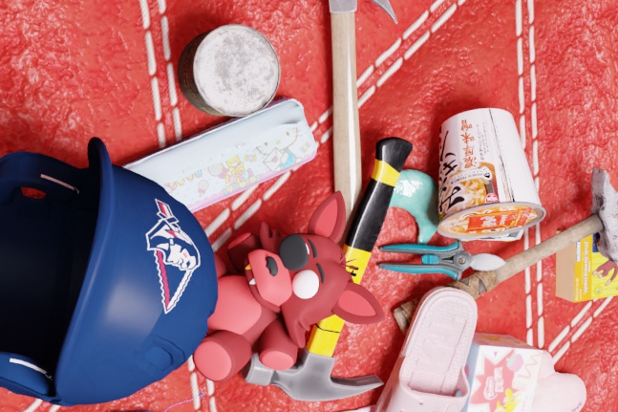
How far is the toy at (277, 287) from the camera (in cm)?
91.9
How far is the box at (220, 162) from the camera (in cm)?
93.6
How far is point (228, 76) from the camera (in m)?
0.864
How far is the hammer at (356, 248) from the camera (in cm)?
100.3
